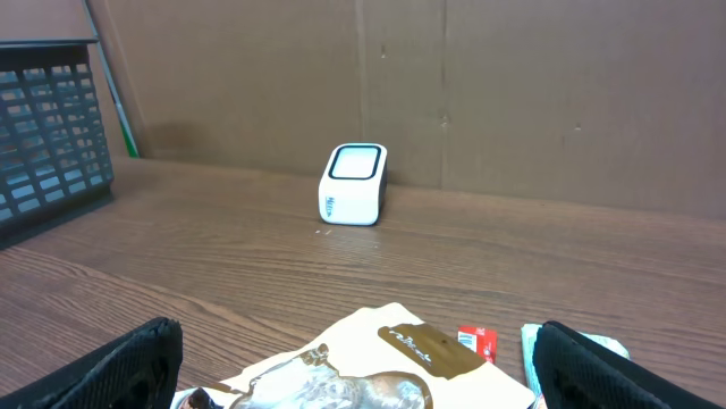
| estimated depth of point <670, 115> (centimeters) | 46 |
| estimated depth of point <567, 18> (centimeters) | 47 |
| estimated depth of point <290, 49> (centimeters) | 67 |
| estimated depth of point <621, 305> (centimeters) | 36 |
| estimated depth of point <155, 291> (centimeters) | 43 |
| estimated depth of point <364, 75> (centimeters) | 63 |
